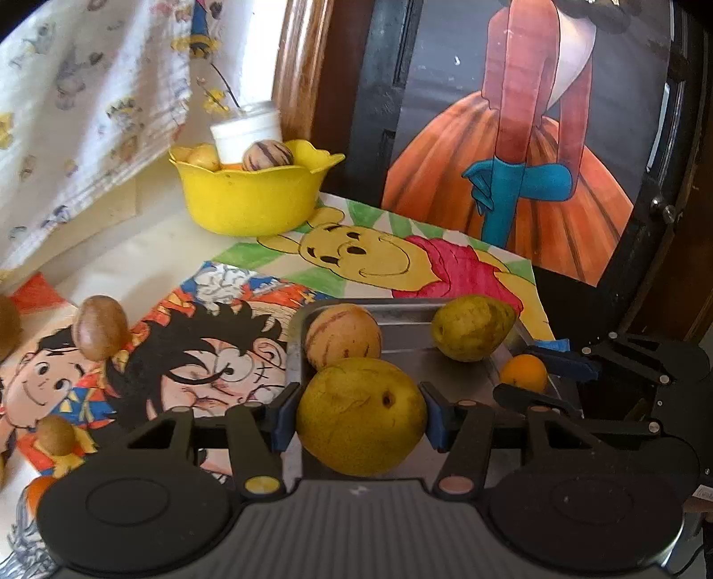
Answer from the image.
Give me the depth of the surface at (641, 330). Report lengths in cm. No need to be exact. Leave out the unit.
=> 61
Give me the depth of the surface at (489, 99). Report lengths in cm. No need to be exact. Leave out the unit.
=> 53
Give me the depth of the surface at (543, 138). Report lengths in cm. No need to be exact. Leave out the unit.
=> 55
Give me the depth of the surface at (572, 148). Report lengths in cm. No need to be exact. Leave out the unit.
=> 54
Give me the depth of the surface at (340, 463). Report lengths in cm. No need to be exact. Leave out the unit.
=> 11
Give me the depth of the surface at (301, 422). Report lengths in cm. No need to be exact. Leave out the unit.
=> 11
